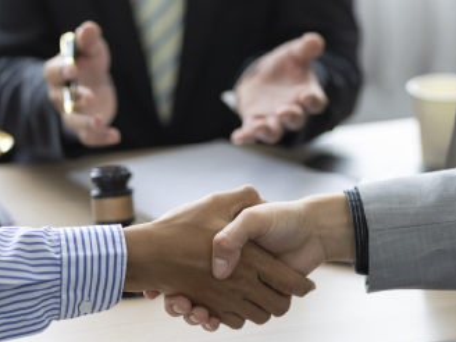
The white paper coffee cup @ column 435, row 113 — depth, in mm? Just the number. 1097
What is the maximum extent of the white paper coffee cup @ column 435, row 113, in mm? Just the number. 119
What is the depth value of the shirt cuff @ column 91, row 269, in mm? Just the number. 791
